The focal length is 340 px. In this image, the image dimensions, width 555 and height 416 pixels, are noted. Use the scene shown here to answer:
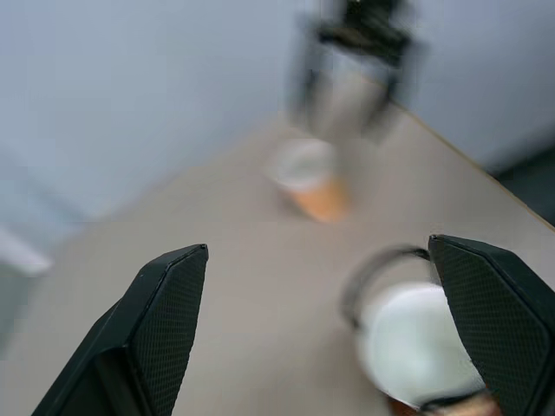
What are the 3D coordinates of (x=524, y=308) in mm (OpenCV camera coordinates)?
(46, 19, 63)

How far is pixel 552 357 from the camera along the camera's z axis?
5.8 cm

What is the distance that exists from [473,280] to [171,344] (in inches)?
2.81

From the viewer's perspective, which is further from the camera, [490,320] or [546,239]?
[546,239]

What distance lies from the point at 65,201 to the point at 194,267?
34.66 inches

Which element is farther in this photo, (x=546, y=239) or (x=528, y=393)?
(x=546, y=239)

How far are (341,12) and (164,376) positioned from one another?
28.0 cm

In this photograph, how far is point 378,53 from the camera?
26.3 cm

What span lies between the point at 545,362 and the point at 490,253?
25 mm

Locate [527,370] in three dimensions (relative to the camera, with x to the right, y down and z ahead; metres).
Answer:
(0.047, 0.031, 0.064)

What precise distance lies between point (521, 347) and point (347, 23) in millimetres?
264

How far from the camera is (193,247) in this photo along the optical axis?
0.097 meters

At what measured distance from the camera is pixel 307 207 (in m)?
0.410

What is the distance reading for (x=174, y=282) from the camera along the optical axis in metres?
0.078

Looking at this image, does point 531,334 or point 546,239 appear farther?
point 546,239

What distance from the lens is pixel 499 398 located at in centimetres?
7.3

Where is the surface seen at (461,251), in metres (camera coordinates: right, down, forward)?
(0.047, 0.011, 0.087)

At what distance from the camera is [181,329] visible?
0.081 m

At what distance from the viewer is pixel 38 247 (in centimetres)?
82.0

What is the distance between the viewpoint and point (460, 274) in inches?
3.46
